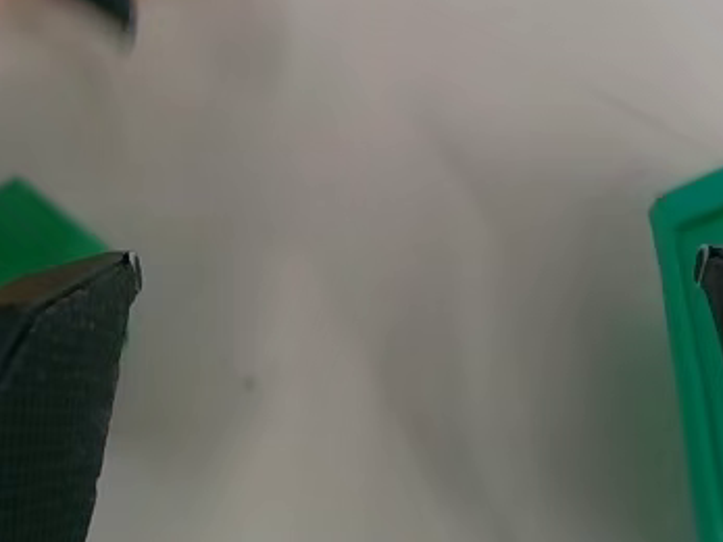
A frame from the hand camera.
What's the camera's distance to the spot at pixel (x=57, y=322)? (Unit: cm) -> Somewhere near 7.8 centimetres.
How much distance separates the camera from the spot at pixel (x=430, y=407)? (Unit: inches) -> 8.2 inches or so.
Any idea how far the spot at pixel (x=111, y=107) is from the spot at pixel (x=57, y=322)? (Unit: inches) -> 7.8 inches
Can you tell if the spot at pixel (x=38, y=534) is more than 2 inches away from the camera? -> yes
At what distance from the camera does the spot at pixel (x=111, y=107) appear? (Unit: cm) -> Depth: 26.1 centimetres.
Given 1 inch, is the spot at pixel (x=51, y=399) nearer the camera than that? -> no
